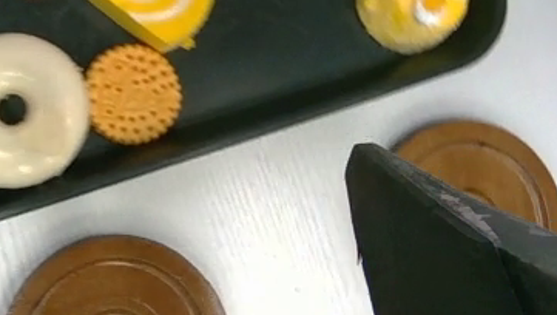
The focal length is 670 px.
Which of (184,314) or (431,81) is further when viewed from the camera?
(431,81)

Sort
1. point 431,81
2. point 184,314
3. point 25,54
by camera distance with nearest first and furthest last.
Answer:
point 25,54, point 184,314, point 431,81

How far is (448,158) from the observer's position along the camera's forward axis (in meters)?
0.368

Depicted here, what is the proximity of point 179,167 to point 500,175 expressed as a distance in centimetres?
17.0

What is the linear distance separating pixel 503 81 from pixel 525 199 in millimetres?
64

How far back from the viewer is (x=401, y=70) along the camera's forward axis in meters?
0.357

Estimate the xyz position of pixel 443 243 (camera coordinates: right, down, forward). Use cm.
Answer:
(2.4, 1.3, 10.9)

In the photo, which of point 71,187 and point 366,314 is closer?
point 71,187

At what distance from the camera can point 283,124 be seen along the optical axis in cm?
32.5

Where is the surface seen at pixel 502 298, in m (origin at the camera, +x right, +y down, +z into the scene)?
(0.027, 0.017, 0.092)

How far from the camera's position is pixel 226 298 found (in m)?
0.342

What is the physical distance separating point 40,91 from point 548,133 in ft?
0.905

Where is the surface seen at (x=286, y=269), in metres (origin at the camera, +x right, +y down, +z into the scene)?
(0.002, 0.056, 0.351)

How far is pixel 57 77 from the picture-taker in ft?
0.933

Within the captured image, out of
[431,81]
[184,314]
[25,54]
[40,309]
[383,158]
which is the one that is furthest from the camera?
[431,81]

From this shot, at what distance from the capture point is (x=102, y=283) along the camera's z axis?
0.313 metres

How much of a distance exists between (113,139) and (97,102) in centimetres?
2.0

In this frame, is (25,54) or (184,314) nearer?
(25,54)

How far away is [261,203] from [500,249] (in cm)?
25.5

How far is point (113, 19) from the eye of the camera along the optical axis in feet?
1.037

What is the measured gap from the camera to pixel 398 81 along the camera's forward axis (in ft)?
1.142

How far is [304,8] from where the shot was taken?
35.2cm

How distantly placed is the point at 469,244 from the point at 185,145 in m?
0.227
